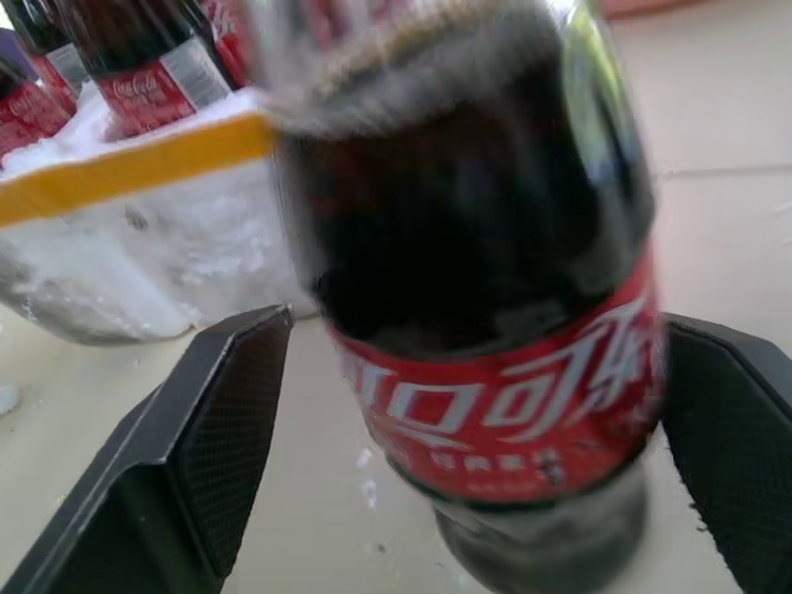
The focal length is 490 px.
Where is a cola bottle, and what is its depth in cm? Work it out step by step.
Location: (152, 61)
Edges: (89, 72), (208, 23)
Size in pixels = √((208 − 89)² + (72 − 23)²) = 129 px
True size ≈ 4.5 cm
Depth = focal length × true size / size in pixels = 490 × 4.5 / 129 = 17.1 cm
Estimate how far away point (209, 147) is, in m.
0.155
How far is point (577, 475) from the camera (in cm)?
7.0
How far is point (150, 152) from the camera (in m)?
0.158
